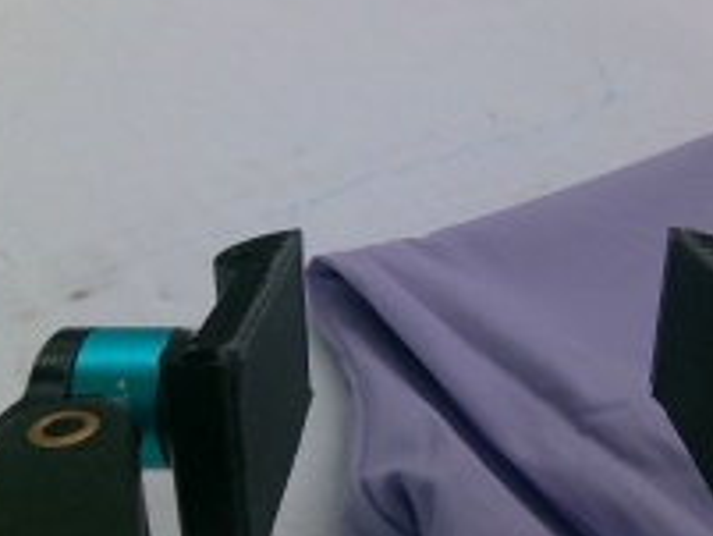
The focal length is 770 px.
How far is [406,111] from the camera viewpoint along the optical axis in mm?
265

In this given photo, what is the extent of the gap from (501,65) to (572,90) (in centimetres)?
2.9

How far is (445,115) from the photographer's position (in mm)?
268

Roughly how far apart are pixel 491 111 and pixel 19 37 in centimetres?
15.8

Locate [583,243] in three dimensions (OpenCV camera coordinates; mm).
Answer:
(64, -7, 213)

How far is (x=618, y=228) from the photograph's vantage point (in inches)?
8.68

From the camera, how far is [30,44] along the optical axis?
0.836ft

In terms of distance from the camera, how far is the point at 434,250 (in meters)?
0.20

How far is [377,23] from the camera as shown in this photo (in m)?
0.31

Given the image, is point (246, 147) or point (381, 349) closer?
point (381, 349)

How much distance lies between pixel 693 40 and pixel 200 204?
0.854ft

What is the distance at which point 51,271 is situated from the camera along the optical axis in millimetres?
189

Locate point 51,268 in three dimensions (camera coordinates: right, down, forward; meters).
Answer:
(-0.072, 0.000, 0.190)

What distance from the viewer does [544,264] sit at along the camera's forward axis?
20.5 cm

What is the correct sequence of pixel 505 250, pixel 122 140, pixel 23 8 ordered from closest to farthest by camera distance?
1. pixel 505 250
2. pixel 122 140
3. pixel 23 8

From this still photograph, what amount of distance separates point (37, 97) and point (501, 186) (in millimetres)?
143

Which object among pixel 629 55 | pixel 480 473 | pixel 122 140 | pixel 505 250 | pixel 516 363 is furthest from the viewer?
pixel 629 55

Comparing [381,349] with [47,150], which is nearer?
[381,349]

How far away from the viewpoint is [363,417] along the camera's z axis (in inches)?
6.50

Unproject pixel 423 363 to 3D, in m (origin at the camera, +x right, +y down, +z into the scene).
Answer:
(0.015, 0.022, 0.172)

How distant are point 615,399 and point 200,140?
0.462 ft

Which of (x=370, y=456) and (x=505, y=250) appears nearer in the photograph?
(x=370, y=456)
